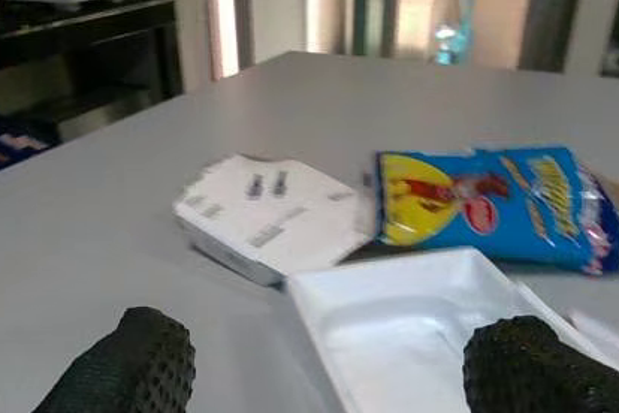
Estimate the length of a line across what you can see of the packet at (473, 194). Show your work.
True size ≈ 14.0 cm
Opposite edges: (378, 181), (617, 216)
Apparent size = √((617 − 378)² + (216 − 181)²) = 242 px
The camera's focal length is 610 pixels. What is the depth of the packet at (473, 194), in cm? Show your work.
Distance = focal length × true size ÷ apparent size = 610 × 14.0 ÷ 242 = 35.3 cm
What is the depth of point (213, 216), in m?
0.363
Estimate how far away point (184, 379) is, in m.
0.099
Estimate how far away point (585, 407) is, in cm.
7.1
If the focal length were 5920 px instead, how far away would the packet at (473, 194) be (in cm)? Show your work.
Distance = focal length × true size ÷ apparent size = 5920 × 14.0 ÷ 242 = 342.5 cm
